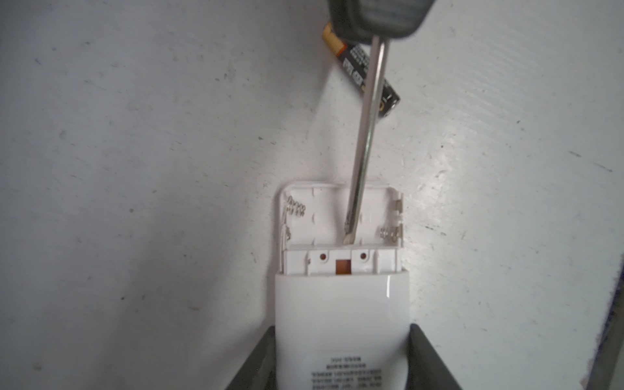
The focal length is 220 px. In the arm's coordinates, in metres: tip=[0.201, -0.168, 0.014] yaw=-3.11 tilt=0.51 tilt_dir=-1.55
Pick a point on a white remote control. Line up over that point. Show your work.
White remote control: at (340, 304)
Going straight down, the gripper lands at: (335, 340)
Offset right in the image ~ 0.003 m
Offset up in the image ~ 0.018 m
Image right, in the arm's axes = (cos(yaw), sin(yaw)) = (cos(-3.11), sin(-3.11)) = (-1.000, -0.032)
Image up, in the arm's axes = (-sin(yaw), cos(yaw)) = (0.032, -1.000)
Move = offset right * image right + offset up * image up = 0.003 * (-1.000, -0.032) + 0.018 * (0.032, -1.000) = (-0.002, -0.018) m
Target = tip + move = (0.201, -0.168) + (-0.002, -0.018) = (0.199, -0.186) m
Distance to move = sqrt((-0.002)**2 + (-0.018)**2) = 0.018 m
Already lined up (within 0.02 m)? 0.018 < 0.02, so yes
